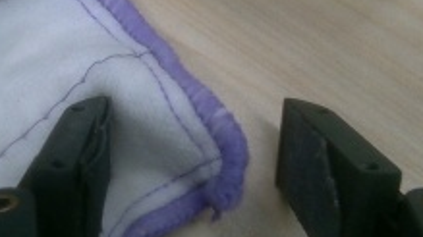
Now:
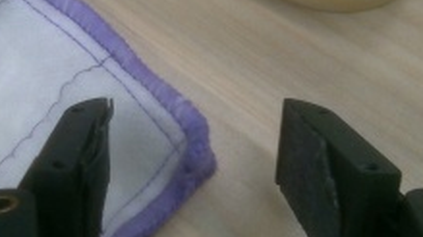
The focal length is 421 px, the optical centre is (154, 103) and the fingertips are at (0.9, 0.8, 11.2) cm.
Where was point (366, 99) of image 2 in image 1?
[385, 51]
